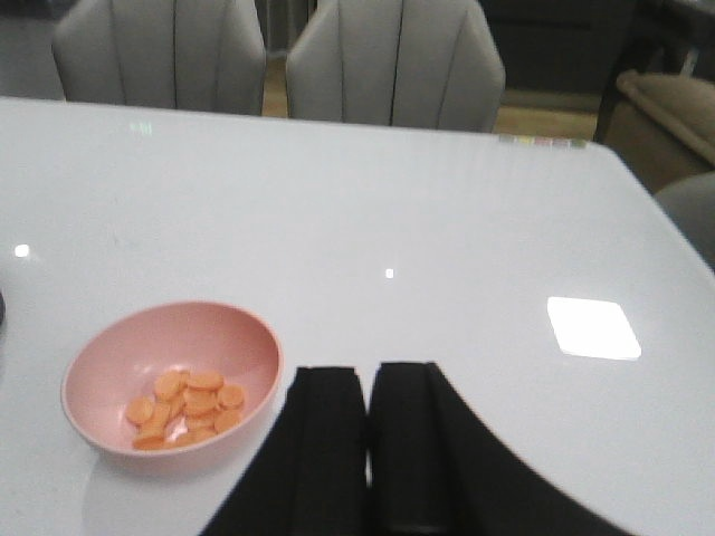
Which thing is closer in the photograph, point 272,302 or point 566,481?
point 566,481

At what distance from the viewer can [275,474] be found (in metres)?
0.083

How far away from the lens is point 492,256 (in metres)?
0.608

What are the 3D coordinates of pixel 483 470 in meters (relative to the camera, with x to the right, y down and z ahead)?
(0.019, 0.031, 0.080)

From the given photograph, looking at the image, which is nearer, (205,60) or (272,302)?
(272,302)

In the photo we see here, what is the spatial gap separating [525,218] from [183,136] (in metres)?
0.501

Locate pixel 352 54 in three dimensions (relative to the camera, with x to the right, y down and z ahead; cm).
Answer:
(-0.3, -46.2, 127.1)

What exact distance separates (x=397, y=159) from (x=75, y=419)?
586 mm

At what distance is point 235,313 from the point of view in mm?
414

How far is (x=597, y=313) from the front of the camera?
0.537 m

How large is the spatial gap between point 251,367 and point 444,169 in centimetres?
47.7

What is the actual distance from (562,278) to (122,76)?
1.174 meters

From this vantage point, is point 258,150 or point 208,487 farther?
point 258,150

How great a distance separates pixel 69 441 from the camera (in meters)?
0.375

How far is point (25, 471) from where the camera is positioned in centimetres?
35.4

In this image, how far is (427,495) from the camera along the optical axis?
83mm

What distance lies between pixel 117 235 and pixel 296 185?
227mm

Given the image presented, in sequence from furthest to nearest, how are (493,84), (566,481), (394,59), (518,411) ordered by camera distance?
1. (394,59)
2. (493,84)
3. (518,411)
4. (566,481)

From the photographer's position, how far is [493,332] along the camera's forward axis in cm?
50.2

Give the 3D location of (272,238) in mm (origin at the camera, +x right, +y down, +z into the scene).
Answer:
(-90, -18, 604)

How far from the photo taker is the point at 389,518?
7.9cm

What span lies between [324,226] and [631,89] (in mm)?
1333

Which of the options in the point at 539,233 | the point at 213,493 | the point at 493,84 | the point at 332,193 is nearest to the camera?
the point at 213,493
